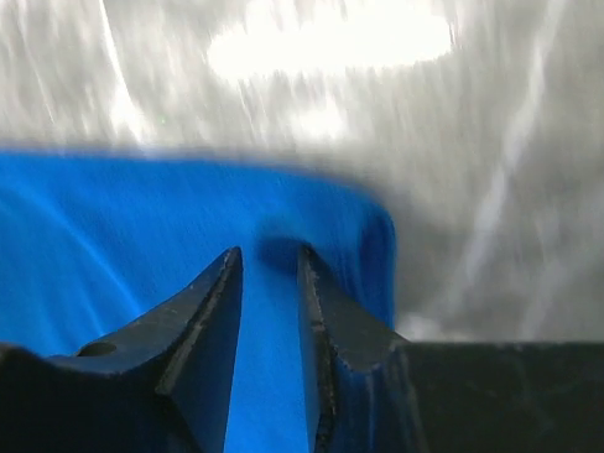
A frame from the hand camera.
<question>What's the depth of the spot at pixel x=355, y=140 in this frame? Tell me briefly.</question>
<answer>Around 0.137 m.</answer>
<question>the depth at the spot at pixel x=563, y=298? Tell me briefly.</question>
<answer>It's about 0.125 m away.</answer>
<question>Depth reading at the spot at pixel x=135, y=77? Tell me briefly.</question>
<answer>It's roughly 0.166 m from the lens.</answer>
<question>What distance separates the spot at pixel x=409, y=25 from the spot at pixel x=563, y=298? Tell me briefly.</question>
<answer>About 0.079 m apart.</answer>
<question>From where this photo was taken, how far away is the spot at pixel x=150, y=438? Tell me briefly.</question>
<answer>Close to 0.062 m.</answer>
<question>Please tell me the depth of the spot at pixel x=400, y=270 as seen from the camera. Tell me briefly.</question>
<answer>It's 0.144 m away.</answer>
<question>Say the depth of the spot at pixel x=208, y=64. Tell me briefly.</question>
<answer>It's 0.150 m away.</answer>
